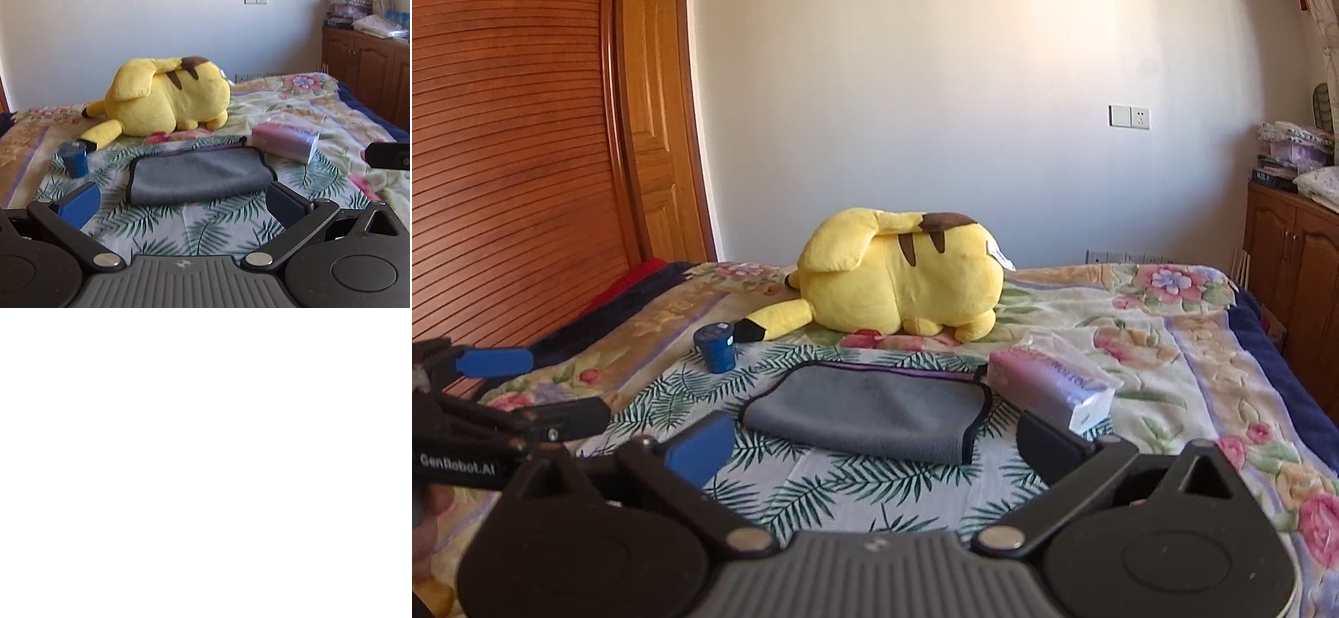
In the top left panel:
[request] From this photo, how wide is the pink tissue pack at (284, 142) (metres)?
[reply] 0.075m
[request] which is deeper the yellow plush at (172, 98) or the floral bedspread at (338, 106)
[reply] the floral bedspread
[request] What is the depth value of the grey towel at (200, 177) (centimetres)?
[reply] 50.6cm
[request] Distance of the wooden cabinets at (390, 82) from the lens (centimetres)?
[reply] 111.3cm
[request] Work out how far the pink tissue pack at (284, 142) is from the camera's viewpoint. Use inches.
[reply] 21.7in
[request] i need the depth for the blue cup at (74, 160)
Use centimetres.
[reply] 51.8cm
